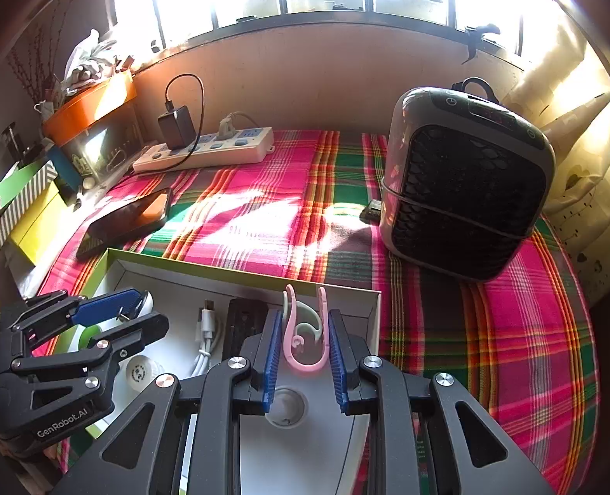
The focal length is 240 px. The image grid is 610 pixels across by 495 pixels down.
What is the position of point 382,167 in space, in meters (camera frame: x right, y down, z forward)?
(0.098, -0.103, 0.284)

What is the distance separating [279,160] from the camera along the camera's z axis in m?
0.307

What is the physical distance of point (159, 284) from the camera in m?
0.181

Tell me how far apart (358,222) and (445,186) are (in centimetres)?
10.2

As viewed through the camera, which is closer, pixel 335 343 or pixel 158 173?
pixel 335 343

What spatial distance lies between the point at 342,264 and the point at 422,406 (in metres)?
0.132

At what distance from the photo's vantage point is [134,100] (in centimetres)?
37.1

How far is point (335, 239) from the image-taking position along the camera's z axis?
0.204 meters

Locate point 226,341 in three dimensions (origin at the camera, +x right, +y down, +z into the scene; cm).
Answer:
(-4.7, 5.6, 13.0)

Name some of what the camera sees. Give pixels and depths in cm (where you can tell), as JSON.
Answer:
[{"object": "white cable", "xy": [206, 338]}, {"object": "grey heater", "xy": [466, 183], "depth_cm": 11.1}]

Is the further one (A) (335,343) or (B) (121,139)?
(B) (121,139)

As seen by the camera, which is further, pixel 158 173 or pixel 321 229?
pixel 158 173

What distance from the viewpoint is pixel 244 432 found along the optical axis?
4.27 inches

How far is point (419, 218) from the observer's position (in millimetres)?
143

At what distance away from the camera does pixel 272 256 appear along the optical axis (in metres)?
0.197

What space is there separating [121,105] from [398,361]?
0.622 m

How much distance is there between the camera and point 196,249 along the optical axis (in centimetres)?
20.8

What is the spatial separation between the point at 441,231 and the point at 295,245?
0.118 m
